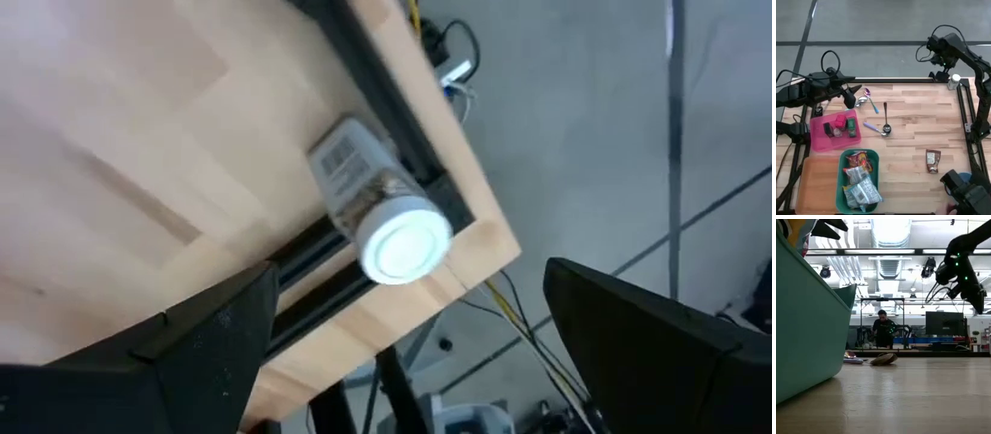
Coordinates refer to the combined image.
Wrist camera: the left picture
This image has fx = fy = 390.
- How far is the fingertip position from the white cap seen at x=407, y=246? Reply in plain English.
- Estimated at 0.076 m.
